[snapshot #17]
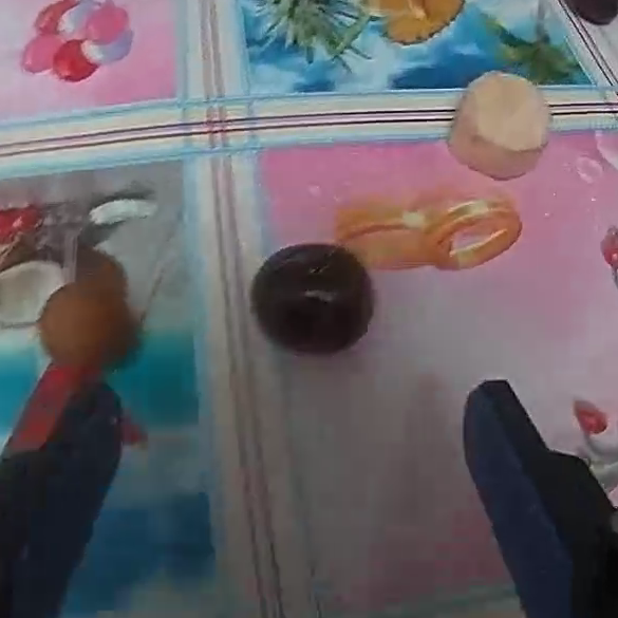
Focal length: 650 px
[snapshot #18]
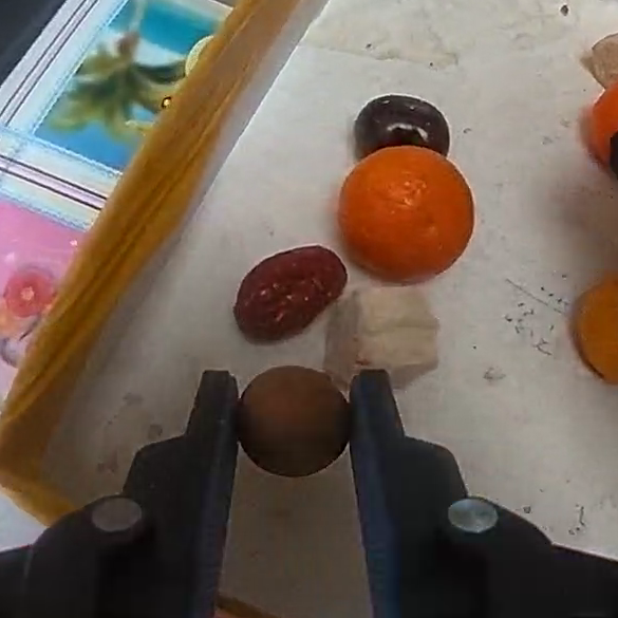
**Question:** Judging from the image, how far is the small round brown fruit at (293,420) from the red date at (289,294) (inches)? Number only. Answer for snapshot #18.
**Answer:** 1.8

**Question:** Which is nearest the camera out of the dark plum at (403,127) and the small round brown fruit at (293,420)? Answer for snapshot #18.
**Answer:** small round brown fruit

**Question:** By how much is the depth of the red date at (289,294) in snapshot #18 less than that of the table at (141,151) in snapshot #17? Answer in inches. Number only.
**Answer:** 1.3

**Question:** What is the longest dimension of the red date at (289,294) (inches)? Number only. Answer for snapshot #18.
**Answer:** 1.2

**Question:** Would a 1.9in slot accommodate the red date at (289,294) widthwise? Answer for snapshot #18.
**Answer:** yes

